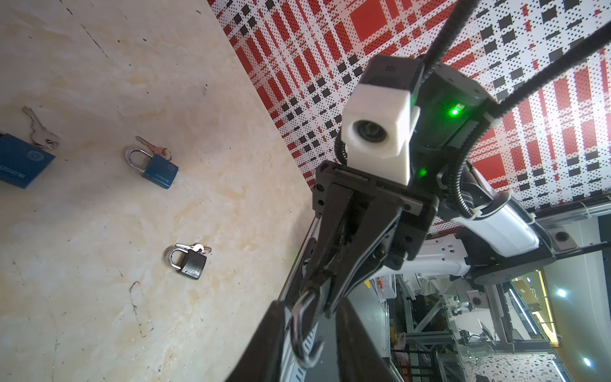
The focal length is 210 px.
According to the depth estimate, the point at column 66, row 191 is 22.6 cm from the camera.
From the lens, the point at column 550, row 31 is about 45.8 cm away.
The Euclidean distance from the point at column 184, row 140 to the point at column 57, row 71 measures 14.9 cm.
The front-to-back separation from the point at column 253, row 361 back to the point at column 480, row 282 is 31.9 cm.
